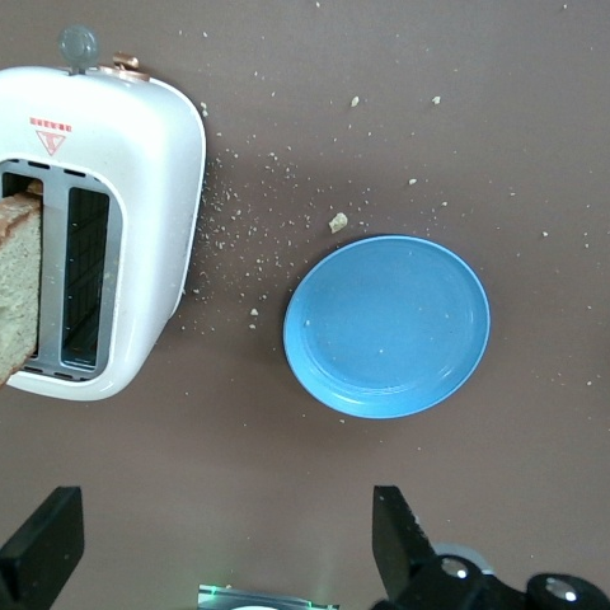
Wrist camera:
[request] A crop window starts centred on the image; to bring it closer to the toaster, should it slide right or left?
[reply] left
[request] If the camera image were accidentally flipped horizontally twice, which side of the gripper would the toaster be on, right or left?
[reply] left
